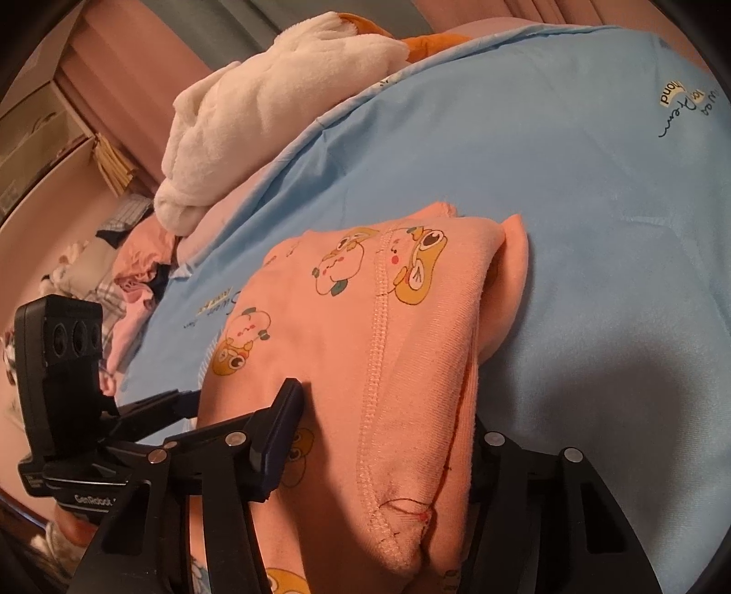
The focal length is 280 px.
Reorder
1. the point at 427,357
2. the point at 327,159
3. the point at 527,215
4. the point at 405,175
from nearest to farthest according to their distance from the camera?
the point at 427,357, the point at 527,215, the point at 405,175, the point at 327,159

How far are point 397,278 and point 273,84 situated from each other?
14.45 inches

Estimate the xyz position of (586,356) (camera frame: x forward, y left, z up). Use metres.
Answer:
(0.081, -0.084, -0.016)

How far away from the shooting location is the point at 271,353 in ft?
0.447

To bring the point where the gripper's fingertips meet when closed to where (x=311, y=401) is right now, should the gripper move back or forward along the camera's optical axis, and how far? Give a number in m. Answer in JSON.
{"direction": "back", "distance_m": 0.024}

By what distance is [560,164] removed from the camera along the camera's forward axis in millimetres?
132

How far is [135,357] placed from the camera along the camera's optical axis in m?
0.533

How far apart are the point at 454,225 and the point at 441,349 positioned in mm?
57

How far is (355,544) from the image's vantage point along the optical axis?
0.205ft

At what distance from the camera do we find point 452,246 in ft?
0.332

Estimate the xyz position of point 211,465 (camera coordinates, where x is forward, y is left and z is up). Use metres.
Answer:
(0.062, 0.043, -0.042)

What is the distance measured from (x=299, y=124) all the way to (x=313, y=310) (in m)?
0.342

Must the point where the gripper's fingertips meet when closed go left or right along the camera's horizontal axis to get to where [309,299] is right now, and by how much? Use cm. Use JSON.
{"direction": "left", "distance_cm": 2.9}

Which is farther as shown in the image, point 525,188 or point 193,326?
point 193,326

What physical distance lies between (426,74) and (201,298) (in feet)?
1.415

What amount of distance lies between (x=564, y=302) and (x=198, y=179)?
0.518m

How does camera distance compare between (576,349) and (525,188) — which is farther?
(525,188)

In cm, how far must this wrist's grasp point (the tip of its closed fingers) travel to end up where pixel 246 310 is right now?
9.8

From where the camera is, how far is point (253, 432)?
8.1 cm

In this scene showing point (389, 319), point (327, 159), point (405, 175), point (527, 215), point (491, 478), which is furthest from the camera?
point (327, 159)

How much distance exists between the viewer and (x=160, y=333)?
0.453 m

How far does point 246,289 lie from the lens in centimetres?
19.2

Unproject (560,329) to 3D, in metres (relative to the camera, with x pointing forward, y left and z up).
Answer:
(0.094, -0.079, -0.006)

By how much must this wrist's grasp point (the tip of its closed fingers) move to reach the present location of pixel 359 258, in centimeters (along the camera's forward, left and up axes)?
(0.5, 0.4, 6.3)

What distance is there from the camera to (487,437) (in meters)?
0.076

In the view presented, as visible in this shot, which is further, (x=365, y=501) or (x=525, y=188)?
(x=525, y=188)

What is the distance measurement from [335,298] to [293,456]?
0.072 meters
